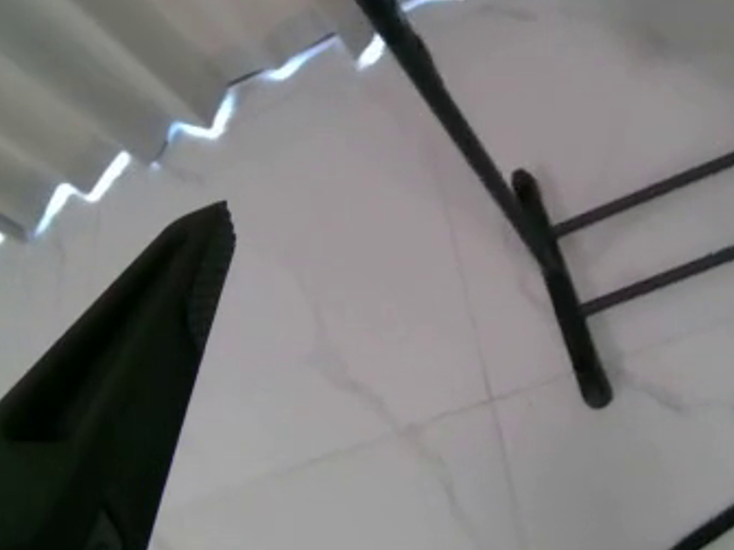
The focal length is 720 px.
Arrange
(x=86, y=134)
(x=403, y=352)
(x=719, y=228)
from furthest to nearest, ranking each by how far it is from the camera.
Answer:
(x=86, y=134) > (x=403, y=352) > (x=719, y=228)

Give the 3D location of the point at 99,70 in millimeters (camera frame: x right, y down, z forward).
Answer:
(-542, -419, 1507)

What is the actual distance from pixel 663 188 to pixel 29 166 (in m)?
1.35

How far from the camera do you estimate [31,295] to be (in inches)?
65.43

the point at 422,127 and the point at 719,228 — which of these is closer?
the point at 719,228

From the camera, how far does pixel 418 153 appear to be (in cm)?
132.5

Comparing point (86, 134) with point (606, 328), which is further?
point (86, 134)

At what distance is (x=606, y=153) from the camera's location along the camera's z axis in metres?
1.13

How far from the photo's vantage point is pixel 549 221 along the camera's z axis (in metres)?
1.12

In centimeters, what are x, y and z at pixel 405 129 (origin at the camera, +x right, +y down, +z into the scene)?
(7.5, -27.9, 136.8)

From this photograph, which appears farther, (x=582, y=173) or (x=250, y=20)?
(x=250, y=20)

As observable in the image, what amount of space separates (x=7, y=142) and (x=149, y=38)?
39.3cm

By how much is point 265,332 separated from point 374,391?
26.3 centimetres

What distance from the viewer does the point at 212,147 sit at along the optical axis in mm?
1611

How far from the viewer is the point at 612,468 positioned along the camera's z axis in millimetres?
924

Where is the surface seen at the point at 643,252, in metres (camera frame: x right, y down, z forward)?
(0.410, -0.033, 1.027)

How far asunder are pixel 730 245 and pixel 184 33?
1143 mm

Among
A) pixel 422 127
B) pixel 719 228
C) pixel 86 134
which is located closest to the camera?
pixel 719 228

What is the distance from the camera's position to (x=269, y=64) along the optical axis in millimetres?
1602

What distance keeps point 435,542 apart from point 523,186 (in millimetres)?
554

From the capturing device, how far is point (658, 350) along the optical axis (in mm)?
957

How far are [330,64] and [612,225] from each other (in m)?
0.77

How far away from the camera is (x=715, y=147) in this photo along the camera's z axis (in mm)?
1041
